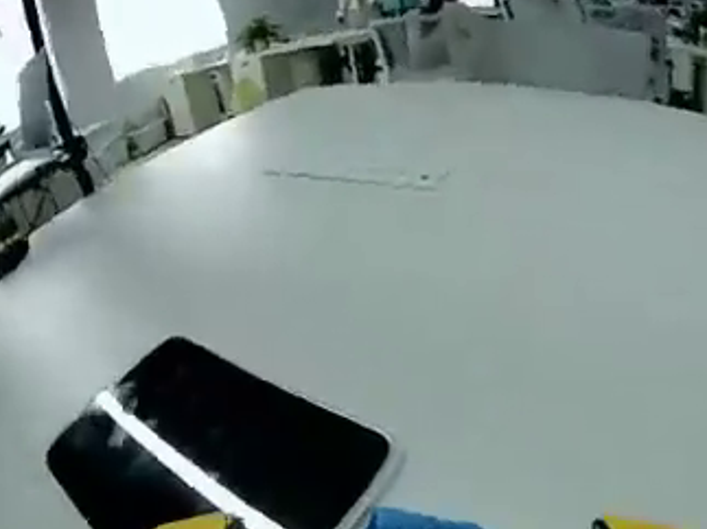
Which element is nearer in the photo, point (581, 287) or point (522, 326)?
point (522, 326)

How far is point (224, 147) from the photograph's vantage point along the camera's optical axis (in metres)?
0.90

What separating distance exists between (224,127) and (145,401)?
90.6cm

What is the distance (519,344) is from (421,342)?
2.77 inches

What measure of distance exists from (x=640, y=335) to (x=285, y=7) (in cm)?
564.1

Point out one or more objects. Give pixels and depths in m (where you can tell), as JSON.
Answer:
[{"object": "dark rectangular mirror", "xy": [219, 453]}, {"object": "counter", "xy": [587, 289], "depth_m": 0.340}]

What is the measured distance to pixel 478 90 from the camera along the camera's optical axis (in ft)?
3.37

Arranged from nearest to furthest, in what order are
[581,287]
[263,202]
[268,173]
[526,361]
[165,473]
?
[165,473]
[526,361]
[581,287]
[263,202]
[268,173]

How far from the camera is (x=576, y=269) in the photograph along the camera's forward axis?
366 mm

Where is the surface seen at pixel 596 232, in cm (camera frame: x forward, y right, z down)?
(41.3, 24.0, -3.7)

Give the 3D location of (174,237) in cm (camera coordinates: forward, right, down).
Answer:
(55.8, -22.9, -3.9)

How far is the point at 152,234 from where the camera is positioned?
580 mm

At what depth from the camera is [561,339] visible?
299 millimetres

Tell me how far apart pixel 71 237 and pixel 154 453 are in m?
0.56

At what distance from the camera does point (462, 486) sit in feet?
0.72

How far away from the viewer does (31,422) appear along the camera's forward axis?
311 mm

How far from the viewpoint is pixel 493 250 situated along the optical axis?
409 mm

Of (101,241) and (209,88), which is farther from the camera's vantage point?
(209,88)
